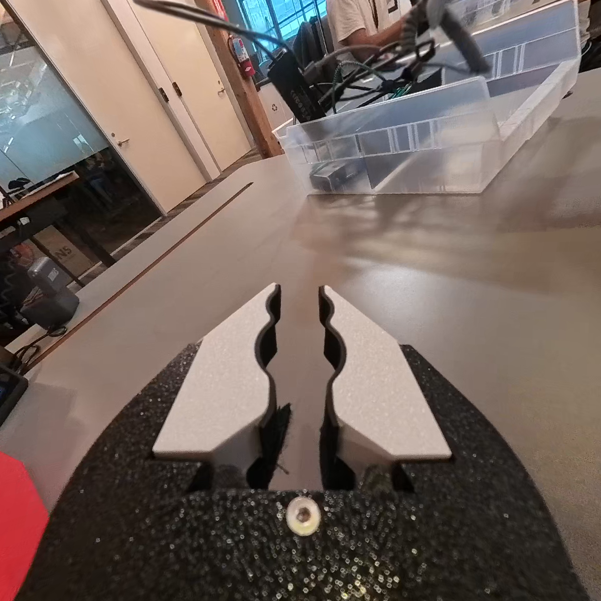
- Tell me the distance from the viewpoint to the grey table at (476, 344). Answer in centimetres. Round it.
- 18 cm
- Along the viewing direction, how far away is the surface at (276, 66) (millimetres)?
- 354 mm
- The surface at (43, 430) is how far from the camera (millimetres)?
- 281 mm
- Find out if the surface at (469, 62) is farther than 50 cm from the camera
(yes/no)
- no
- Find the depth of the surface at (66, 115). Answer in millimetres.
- 3176 mm
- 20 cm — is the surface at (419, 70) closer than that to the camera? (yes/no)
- no
